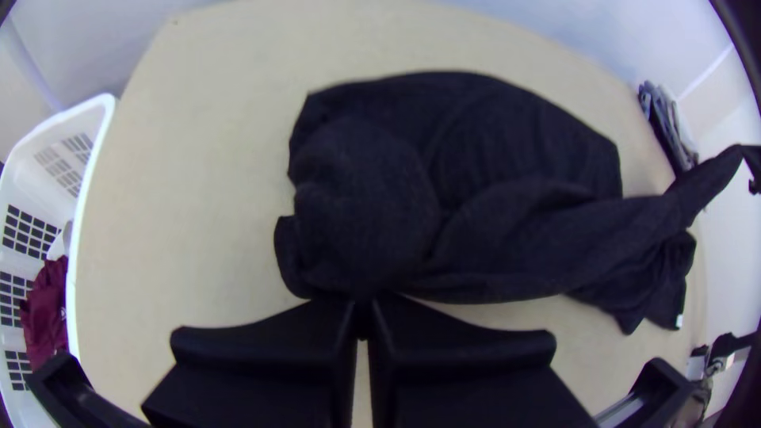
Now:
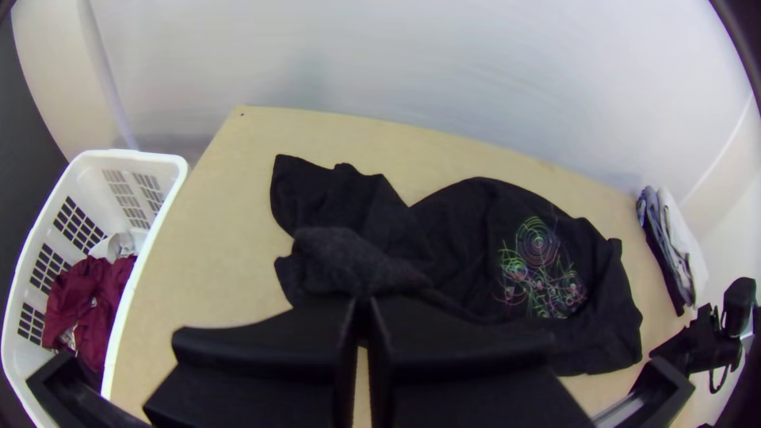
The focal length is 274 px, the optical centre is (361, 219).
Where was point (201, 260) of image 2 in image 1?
[141, 210]
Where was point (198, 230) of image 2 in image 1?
[131, 169]
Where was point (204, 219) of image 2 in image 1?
[138, 152]
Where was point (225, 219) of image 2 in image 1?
[164, 140]
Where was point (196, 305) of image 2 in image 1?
[148, 281]
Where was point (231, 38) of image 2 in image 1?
out of view
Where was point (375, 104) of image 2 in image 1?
out of view
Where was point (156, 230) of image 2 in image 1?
[85, 192]
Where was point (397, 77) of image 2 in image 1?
out of view
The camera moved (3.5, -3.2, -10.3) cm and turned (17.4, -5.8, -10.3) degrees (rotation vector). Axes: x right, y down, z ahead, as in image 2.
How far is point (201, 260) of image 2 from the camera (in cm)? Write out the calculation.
Same point in image 1: (141, 210)
Lens distortion: too large to triangulate
Depth by eye ≈ 27.3 cm
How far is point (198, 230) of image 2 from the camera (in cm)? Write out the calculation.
Same point in image 1: (131, 169)
Lens distortion: too large to triangulate
Depth by eye ≈ 29.4 cm
